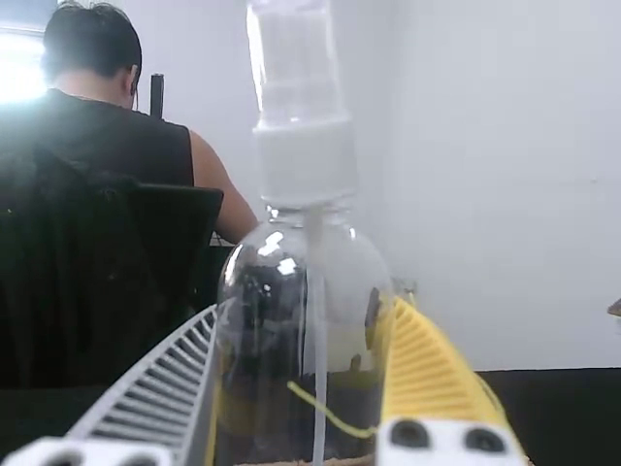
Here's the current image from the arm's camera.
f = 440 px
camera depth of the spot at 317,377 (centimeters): 9.7
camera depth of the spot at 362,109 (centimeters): 171.6
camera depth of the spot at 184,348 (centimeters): 10.2
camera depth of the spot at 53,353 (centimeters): 54.9
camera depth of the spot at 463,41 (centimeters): 119.6
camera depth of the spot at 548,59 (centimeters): 91.0
